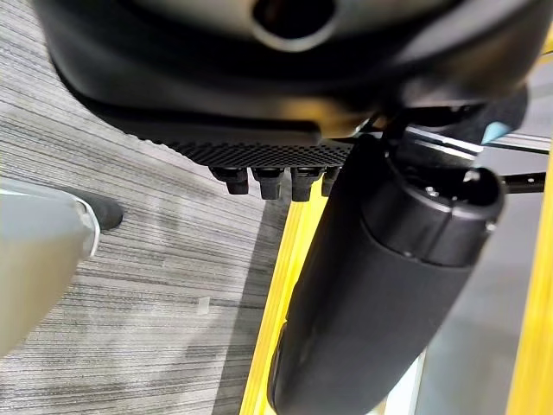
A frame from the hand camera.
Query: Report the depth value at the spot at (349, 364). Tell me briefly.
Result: Approximately 0.083 metres.
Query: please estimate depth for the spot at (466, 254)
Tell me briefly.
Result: It's roughly 0.062 metres from the lens.
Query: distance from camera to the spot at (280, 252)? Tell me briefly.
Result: The camera is 0.562 metres from the spot at (280, 252).
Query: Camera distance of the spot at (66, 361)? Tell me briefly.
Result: Looks like 0.475 metres.
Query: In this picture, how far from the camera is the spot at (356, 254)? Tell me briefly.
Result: Maybe 0.066 metres.
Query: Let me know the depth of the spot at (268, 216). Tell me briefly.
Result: 0.728 metres from the camera.
